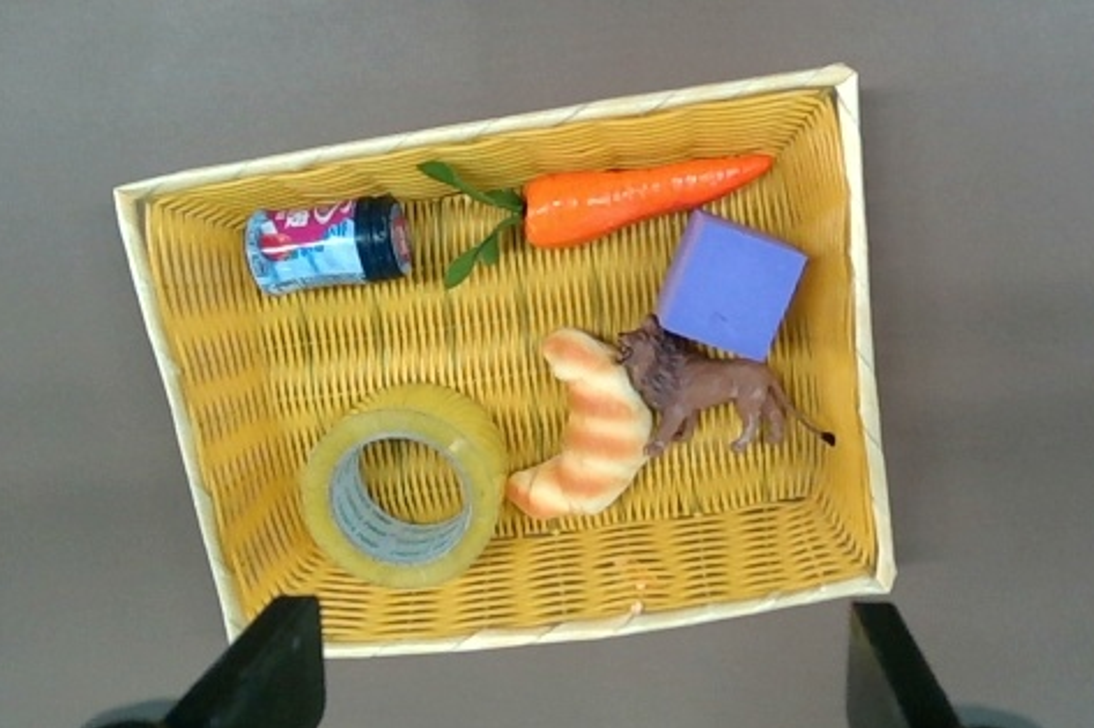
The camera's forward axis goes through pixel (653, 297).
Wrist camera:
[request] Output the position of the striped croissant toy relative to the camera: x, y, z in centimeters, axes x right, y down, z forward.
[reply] -2.5, 7.5, 51.7
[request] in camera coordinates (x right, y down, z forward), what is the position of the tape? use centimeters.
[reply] -15.9, 14.9, 52.6
